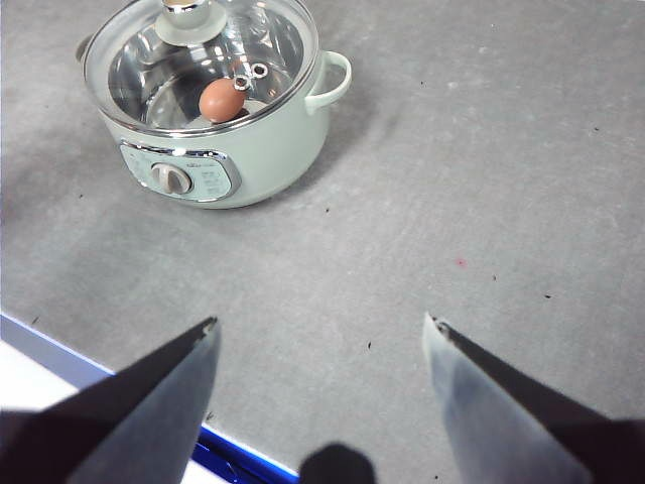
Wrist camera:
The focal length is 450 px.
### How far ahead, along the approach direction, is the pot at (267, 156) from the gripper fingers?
33.6 cm

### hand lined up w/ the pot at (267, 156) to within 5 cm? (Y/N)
N

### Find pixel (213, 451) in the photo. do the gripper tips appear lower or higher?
higher

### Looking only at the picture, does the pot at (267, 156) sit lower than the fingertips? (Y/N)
N

